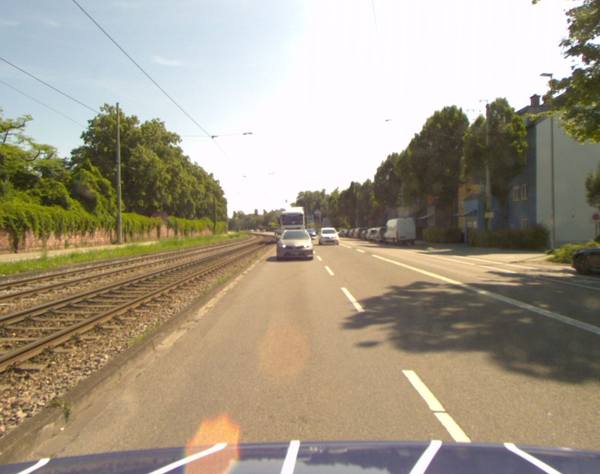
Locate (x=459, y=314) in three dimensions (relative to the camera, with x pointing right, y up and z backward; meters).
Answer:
(2.90, -1.41, -7.68)

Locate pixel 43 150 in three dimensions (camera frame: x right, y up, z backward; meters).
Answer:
(-24.65, 8.28, -39.65)

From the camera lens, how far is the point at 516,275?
47.1ft

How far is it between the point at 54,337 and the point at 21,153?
136ft

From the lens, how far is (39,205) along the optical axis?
2542 centimetres

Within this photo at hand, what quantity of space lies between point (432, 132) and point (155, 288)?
3490 centimetres

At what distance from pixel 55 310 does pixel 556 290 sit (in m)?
11.6

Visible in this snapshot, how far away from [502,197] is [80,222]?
30.2 m

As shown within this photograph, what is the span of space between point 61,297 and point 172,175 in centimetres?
4497

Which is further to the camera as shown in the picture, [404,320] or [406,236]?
[406,236]

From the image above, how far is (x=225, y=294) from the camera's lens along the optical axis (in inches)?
422

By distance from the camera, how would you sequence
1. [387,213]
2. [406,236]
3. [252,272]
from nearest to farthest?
[252,272] → [406,236] → [387,213]

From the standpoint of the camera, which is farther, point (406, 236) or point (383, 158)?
point (383, 158)

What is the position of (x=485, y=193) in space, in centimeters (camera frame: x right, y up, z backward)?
(1563, 365, -3539)

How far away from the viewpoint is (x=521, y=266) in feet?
59.9

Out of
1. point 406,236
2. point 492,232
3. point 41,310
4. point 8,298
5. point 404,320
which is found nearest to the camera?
point 404,320

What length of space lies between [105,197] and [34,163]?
62.8 ft

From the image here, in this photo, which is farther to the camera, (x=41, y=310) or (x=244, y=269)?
(x=244, y=269)

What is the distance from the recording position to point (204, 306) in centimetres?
853

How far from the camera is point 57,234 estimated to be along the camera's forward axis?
2528 centimetres

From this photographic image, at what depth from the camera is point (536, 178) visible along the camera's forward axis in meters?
31.3

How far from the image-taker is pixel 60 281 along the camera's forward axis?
1350cm

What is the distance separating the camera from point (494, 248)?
3022 cm
